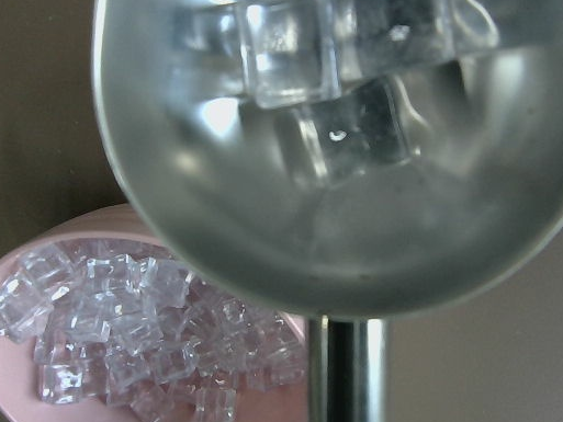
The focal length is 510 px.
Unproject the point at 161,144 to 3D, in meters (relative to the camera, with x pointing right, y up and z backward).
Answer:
(-0.023, 0.013, -0.098)

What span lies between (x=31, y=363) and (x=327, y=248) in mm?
294

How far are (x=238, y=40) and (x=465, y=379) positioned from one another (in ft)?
1.150

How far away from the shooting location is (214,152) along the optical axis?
0.330 ft

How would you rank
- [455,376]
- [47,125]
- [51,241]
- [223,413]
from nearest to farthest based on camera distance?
[51,241] < [47,125] < [223,413] < [455,376]

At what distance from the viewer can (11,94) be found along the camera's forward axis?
0.312 metres

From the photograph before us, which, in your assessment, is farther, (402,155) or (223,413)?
(223,413)

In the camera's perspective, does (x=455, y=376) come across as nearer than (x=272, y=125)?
No

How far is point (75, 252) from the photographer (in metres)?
0.273

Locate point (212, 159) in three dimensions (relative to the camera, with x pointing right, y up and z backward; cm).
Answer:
(-1.4, 1.0, -10.0)

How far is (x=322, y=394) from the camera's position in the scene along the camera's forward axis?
7.3cm

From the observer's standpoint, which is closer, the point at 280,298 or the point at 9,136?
the point at 280,298

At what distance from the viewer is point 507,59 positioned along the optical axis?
10.7 cm

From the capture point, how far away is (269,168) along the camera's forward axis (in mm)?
102

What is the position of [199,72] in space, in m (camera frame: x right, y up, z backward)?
(-0.016, 0.027, -0.098)

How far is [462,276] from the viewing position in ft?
0.327

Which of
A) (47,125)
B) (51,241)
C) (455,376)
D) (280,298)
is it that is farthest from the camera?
(455,376)

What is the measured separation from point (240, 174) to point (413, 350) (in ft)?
1.002

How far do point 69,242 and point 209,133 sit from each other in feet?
0.650

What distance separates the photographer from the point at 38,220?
0.358m

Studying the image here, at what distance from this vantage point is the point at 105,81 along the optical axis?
0.305ft

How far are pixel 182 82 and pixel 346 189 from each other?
0.038 meters

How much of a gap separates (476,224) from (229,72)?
59 millimetres
